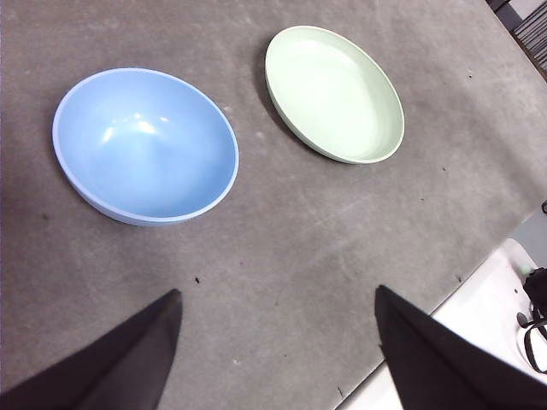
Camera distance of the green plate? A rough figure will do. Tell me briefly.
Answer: 50 centimeters, roughly.
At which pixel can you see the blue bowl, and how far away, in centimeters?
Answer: [145, 145], 34 centimeters
